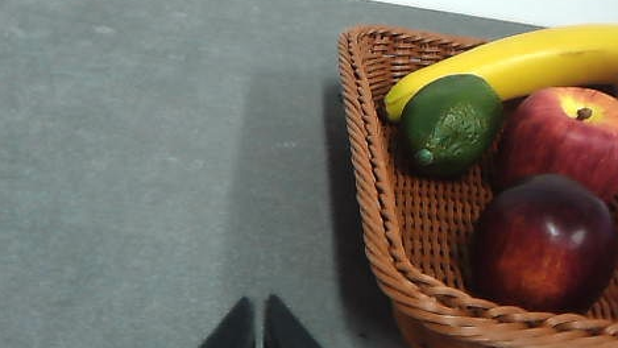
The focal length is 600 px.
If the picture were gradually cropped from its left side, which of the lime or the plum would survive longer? the plum
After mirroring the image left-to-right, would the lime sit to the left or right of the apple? right
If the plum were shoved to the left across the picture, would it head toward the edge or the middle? the middle
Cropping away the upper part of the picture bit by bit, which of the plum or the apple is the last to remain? the plum
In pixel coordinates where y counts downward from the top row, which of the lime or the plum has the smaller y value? the lime
